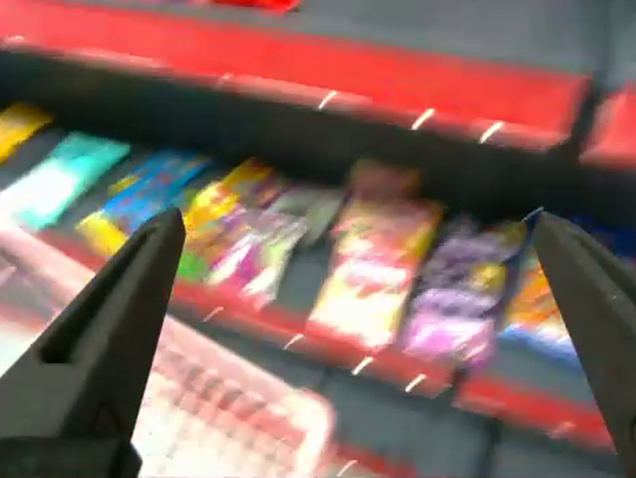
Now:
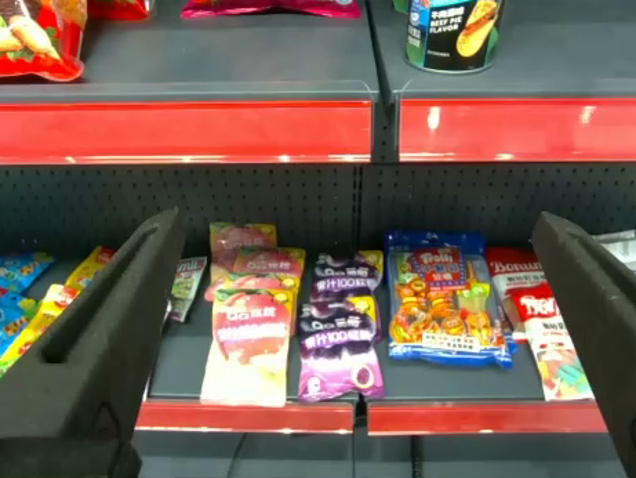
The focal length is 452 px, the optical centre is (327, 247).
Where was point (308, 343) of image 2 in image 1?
[427, 295]
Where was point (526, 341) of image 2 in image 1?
out of view
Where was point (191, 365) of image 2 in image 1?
[315, 284]
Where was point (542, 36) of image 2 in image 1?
out of view
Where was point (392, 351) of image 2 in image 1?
[509, 327]
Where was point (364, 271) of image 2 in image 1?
[501, 239]
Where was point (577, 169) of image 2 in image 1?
out of view
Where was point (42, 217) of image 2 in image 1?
[214, 119]
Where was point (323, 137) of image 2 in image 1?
[518, 114]
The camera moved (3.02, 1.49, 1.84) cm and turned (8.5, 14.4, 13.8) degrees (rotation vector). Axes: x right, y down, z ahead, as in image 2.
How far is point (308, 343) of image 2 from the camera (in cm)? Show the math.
In image 1: (427, 295)
Lens distortion: small
Corrected for the turn = (427, 295) rotated by (-8.5, -14.4, -13.8) degrees = (330, 350)
Shift in x = 330 - 308 = 22 px
Pixels from centre = 330 - 327 = 3 px
Depth = (focal length * move right - pixels from centre * move ahead) / shift = (452 * 3.02 - 3 * 1.84) / 22 = (1365.04 - 5.52) / 22 = 1359.52 / 22 = 61.8 cm
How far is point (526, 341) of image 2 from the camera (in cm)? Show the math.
In image 1: out of view, so can't triangulate
Depth by eye ~ 63.2 cm
